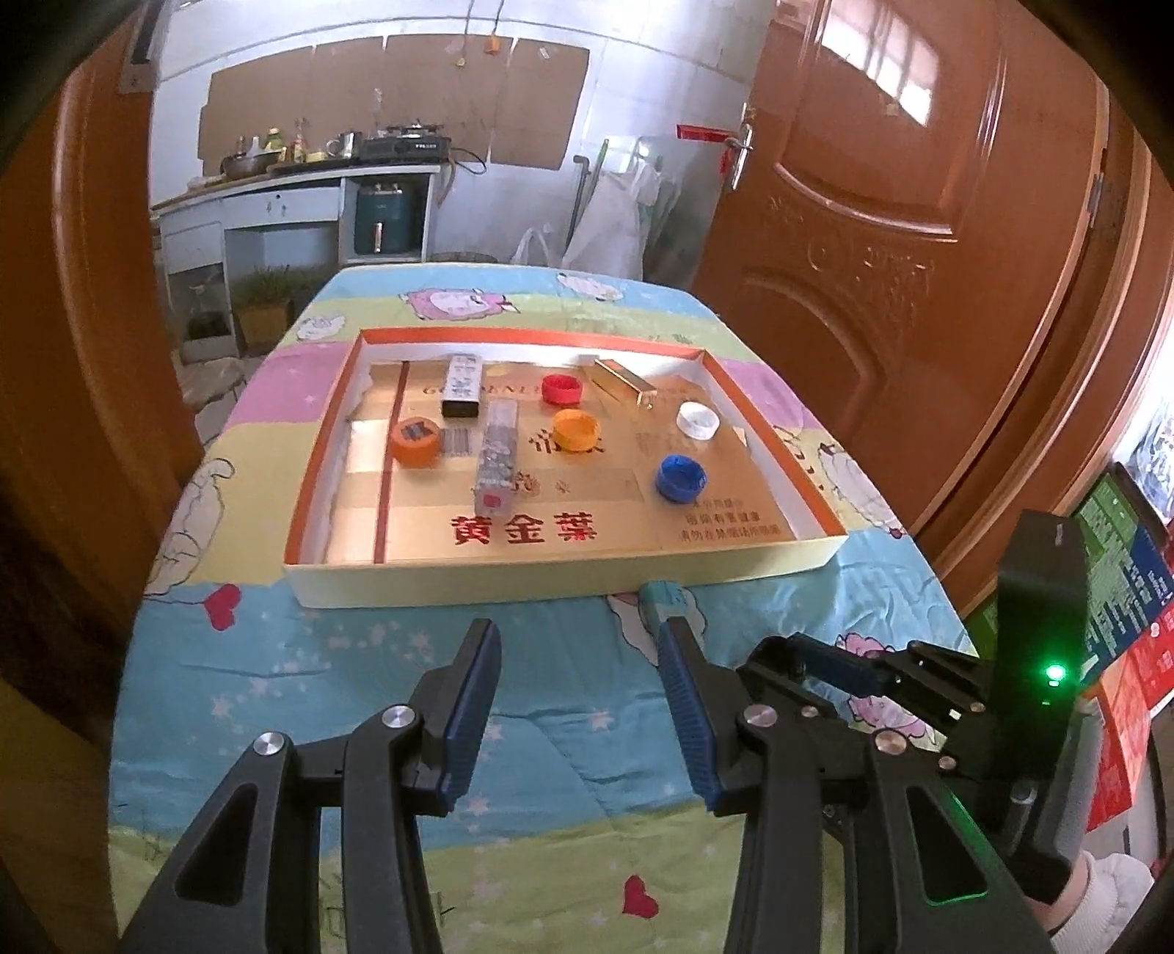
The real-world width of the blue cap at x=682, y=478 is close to 3.0 cm.
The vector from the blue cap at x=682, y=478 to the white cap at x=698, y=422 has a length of 6.6 cm.
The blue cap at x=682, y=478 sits 27.4 cm from the camera.
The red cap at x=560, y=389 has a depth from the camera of 32.8 cm.
